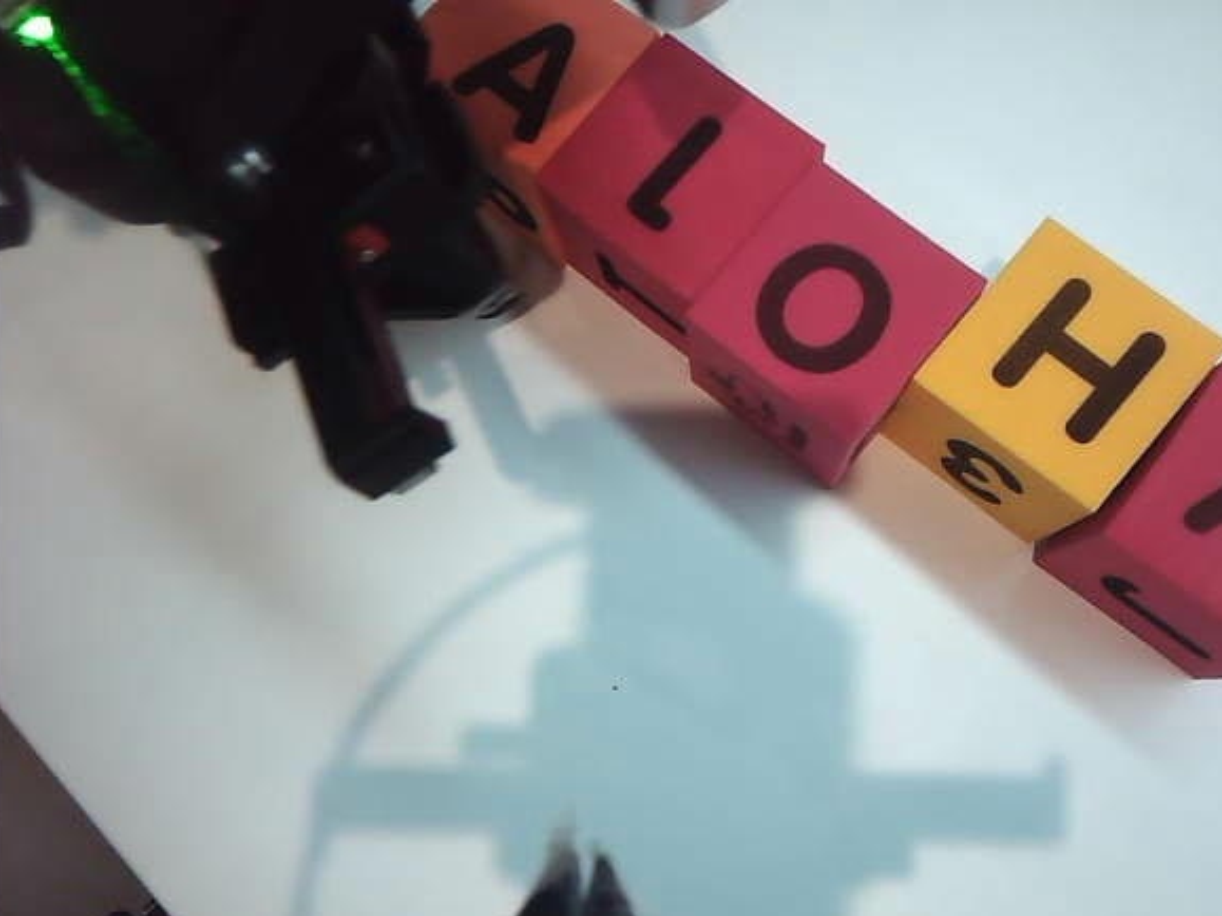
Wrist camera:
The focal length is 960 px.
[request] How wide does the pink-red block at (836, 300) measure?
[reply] Just about 5.0 cm.
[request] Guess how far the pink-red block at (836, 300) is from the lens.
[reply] Close to 22.4 cm.
